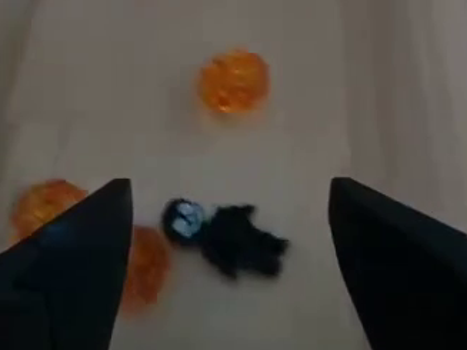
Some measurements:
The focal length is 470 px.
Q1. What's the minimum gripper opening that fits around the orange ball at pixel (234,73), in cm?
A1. 2.2

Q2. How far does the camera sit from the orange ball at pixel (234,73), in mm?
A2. 148

